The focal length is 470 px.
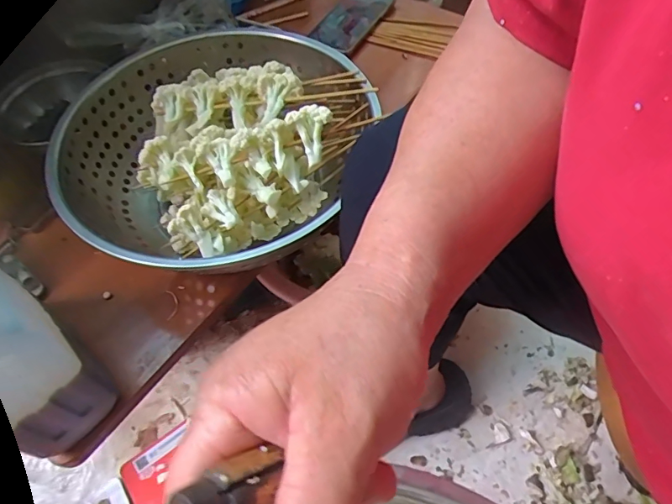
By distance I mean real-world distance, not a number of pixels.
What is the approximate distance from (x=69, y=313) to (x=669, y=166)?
20.04 inches

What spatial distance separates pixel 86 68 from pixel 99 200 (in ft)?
0.745

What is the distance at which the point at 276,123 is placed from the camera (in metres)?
0.412

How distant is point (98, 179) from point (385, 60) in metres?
0.415

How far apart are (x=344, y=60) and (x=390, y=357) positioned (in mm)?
468

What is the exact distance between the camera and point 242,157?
0.427 meters

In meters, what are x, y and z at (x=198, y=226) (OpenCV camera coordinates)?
(-0.125, -0.023, 0.429)

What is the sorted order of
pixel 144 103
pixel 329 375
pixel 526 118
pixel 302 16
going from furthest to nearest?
1. pixel 302 16
2. pixel 144 103
3. pixel 526 118
4. pixel 329 375

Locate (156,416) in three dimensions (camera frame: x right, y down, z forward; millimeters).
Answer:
(-263, 241, 690)

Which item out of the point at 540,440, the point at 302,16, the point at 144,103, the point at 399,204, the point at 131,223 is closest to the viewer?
the point at 399,204

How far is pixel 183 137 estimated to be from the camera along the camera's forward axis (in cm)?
52.6

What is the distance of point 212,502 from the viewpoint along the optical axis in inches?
5.46

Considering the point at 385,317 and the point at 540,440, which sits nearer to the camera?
the point at 385,317

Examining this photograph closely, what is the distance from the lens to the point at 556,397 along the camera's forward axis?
2.172 feet

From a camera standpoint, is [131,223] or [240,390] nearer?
[240,390]

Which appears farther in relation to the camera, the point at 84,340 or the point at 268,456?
the point at 84,340

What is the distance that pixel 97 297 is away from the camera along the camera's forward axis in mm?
489

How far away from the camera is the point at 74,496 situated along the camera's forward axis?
22.38 inches

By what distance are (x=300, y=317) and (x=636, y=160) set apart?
0.141 metres

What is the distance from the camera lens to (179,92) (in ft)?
1.574

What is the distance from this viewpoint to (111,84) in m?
0.539

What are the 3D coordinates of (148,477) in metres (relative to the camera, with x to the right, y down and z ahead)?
(-0.252, 0.302, 0.631)

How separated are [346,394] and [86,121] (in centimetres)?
50.2
